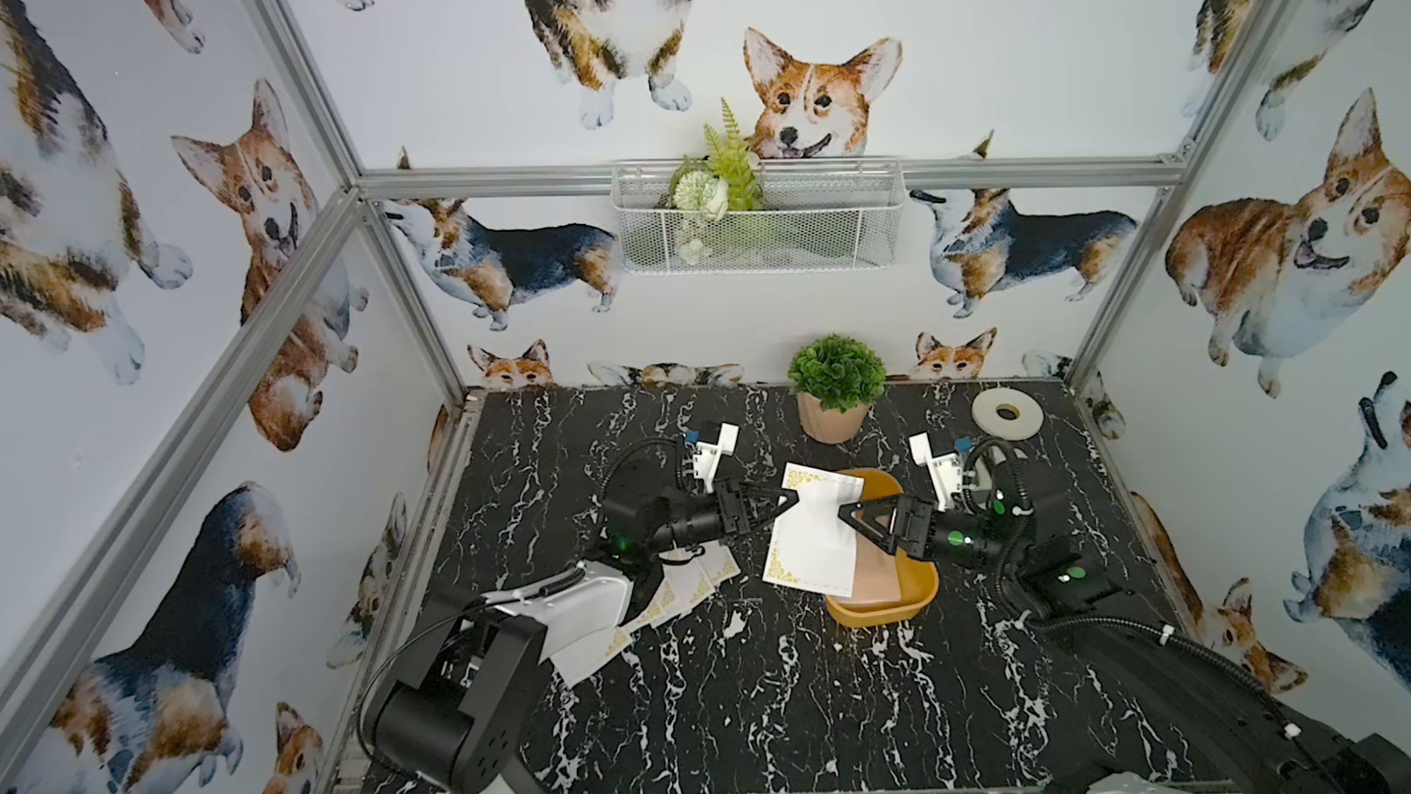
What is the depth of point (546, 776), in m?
0.816
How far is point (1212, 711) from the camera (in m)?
0.474
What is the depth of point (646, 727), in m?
0.847
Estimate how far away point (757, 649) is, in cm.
91.3
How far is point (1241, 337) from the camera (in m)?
0.884
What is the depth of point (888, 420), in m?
1.188
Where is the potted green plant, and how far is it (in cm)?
(834, 379), 101.3 cm
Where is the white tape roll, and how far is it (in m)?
(985, 407), 1.210 m
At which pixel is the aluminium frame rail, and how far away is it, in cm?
(373, 171), 93.8 cm
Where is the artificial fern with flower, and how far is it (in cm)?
(703, 192), 83.7 cm
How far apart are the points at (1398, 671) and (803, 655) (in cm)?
64.1
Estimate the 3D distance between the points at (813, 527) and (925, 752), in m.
0.328
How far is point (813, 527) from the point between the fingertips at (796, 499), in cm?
3.9
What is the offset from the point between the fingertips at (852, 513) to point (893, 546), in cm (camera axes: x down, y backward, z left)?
2.5, 8.9, -2.8
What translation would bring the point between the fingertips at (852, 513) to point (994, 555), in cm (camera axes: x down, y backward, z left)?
3.2, 10.2, -12.8
